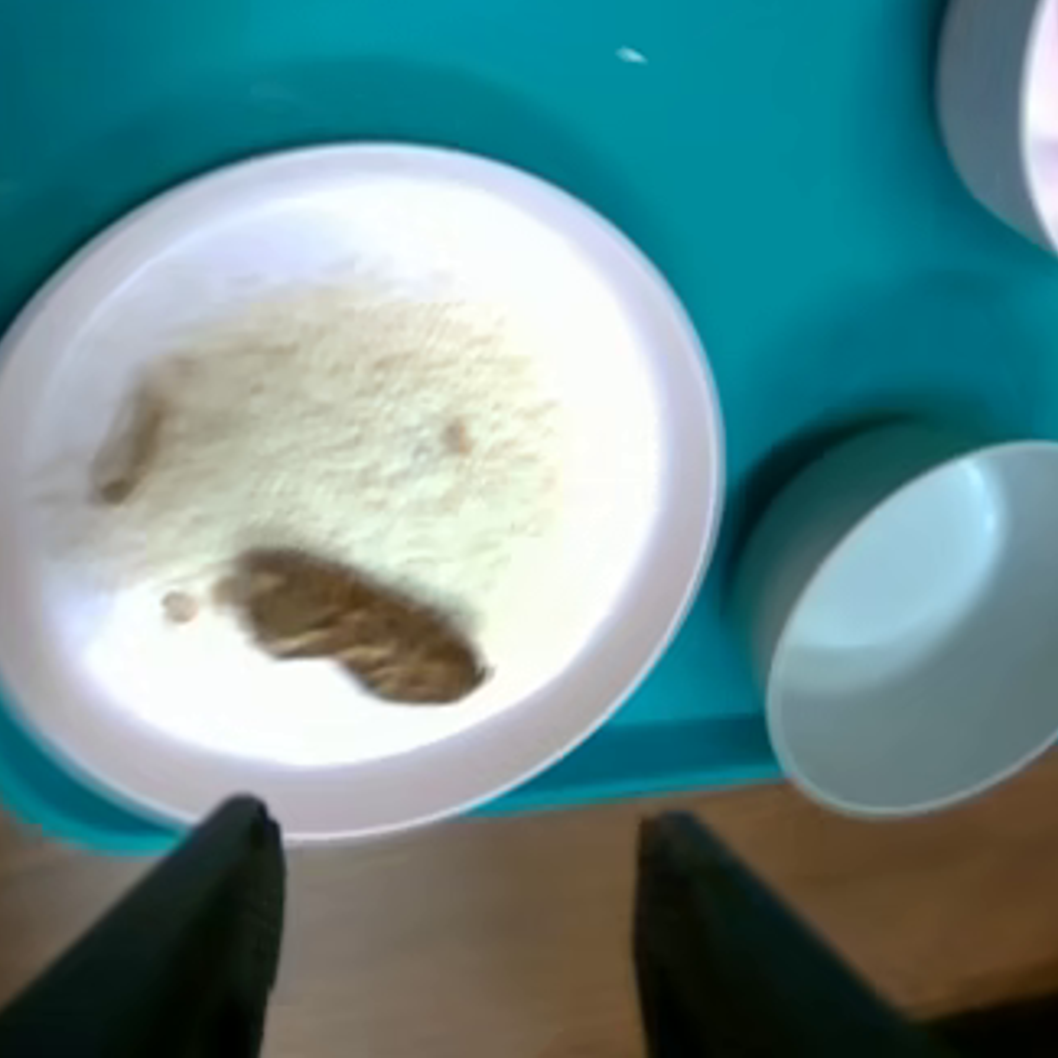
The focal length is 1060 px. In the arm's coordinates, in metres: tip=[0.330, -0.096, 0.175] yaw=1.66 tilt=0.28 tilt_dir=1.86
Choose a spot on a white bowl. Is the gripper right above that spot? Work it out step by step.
White bowl: at (939, 597)
Where the gripper would land: (261, 341)
Gap right in the image ≈ 0.212 m
Gap up in the image ≈ -0.101 m
Image right, in the arm's axes = (cos(yaw), sin(yaw)) = (cos(1.66), sin(1.66)) = (-0.089, 0.996)
Image up, in the arm's axes = (-sin(yaw), cos(yaw)) = (-0.996, -0.089)
Move = gap right × image right + gap up × image up = 0.212 × (-0.089, 0.996) + (-0.101) × (-0.996, -0.089) = (0.082, 0.220) m
Goal = tip + move = (0.330, -0.096) + (0.082, 0.220) = (0.412, 0.124) m
Distance to move = √(0.082² + 0.220²) = 0.235 m
Lined up (within 0.02 m)? 0.235 ≥ 0.02, so no
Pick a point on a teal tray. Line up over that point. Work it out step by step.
Teal tray: at (649, 37)
Where the gripper would land: (261, 341)
Gap right in the image ≈ 0.095 m
Gap up in the image ≈ 0.067 m
Image right, in the arm's axes = (cos(yaw), sin(yaw)) = (cos(1.66), sin(1.66)) = (-0.089, 0.996)
Image up, in the arm's axes = (-sin(yaw), cos(yaw)) = (-0.996, -0.089)
Move = gap right × image right + gap up × image up = 0.095 × (-0.089, 0.996) + 0.067 × (-0.996, -0.089) = (-0.075, 0.089) m
Goal = tip + move = (0.330, -0.096) + (-0.075, 0.089) = (0.255, -0.007) m
Distance to move = √((-0.075)² + 0.089²) = 0.116 m
Lined up before moving (within 0.02 m)? 0.116 ≥ 0.02, so no
